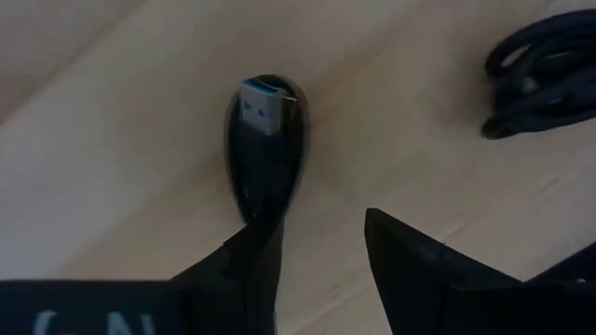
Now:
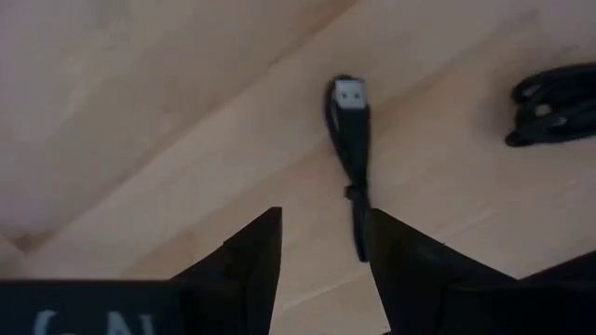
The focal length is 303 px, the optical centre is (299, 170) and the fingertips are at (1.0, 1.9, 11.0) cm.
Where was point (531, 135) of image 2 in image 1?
[516, 121]
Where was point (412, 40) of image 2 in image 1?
out of view
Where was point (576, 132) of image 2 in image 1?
[575, 112]
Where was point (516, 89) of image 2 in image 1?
[490, 58]
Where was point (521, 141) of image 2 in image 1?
[503, 131]
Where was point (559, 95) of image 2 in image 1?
[549, 62]
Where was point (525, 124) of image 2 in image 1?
[506, 106]
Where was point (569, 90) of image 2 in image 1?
[559, 56]
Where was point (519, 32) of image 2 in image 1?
out of view
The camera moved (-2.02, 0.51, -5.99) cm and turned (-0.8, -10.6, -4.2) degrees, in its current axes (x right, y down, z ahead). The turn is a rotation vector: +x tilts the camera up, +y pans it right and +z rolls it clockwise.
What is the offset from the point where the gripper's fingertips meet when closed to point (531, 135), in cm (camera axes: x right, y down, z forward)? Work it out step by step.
Match in image 1: (516, 121)
Lens distortion: small
Corrected for the turn = (516, 121) rotated by (0.8, 10.6, 4.2) degrees = (620, 129)
Disparity in x = 620 - 531 = 89 px
Pixels from centre = 620 - 299 = 321 px
Depth = (focal length · move right - pixels from centre · move ahead) / disparity = (303 · (-2.02) - 321 · (-5.99)) / 89 = (-612.06 - (-1922.79)) / 89 = 1310.73 / 89 = 14.7 cm
Right of the camera = (x - centre x) · depth / focal length = (531 - 299) · 14.7 / 303 = 11.3 cm
Down from the camera = (y - centre y) · depth / focal length = (135 - 170) · 14.7 / 303 = -1.7 cm
From the fingertips = (right, down, depth) - fingertips = (11.3, -1.7, 14.7) - (1.0, 1.9, 11.0) = (10.3, -3.6, 3.7) cm
Between the fingers? no
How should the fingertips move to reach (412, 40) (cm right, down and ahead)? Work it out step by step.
Match in image 1: out of view, so can't triangulate
Depth by eye ≈ 15.4 cm
Right of the camera = (x - centre x) · depth / focal length = (412 - 299) · 15.4 / 303 = 5.7 cm
Down from the camera = (y - centre y) · depth / focal length = (40 - 170) · 15.4 / 303 = -6.6 cm
From the fingertips = (right, down, depth) - fingertips = (5.7, -6.6, 15.4) - (1.0, 1.9, 11.0) = (4.7, -8.5, 4.4) cm
Between the fingers? no
